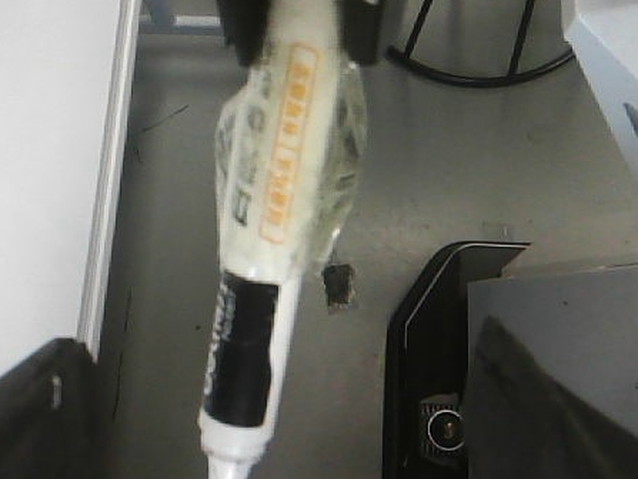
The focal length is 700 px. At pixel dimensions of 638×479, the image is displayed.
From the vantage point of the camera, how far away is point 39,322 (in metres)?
0.405

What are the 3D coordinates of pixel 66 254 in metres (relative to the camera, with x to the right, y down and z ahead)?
(-0.156, 0.009, 0.426)

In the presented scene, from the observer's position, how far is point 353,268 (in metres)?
1.124

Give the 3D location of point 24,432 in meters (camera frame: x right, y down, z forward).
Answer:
(-0.037, 0.024, 0.087)

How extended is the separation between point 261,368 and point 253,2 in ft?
0.204

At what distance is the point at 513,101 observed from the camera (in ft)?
3.919

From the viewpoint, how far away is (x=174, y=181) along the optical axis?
3.791 feet

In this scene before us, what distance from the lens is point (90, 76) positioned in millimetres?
455

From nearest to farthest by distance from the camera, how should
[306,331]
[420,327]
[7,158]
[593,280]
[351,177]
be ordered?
1. [351,177]
2. [7,158]
3. [593,280]
4. [420,327]
5. [306,331]

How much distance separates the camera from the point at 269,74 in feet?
0.378

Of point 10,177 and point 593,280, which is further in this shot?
point 593,280

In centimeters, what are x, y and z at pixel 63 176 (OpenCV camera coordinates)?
(-15.9, -4.0, 42.9)

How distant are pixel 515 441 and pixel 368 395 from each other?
1.000m

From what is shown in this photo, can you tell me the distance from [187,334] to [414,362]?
35.9cm

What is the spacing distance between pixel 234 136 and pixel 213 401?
0.048 meters

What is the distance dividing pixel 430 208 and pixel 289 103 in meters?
1.053

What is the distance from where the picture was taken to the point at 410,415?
96.8cm

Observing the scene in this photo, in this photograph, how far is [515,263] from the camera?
0.949 meters

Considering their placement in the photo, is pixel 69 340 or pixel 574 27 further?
pixel 574 27

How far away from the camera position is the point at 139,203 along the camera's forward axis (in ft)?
3.763

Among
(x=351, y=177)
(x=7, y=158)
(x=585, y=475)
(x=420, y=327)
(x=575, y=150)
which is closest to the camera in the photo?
(x=585, y=475)

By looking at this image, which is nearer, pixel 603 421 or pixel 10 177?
pixel 603 421

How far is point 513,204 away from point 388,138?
0.747 feet
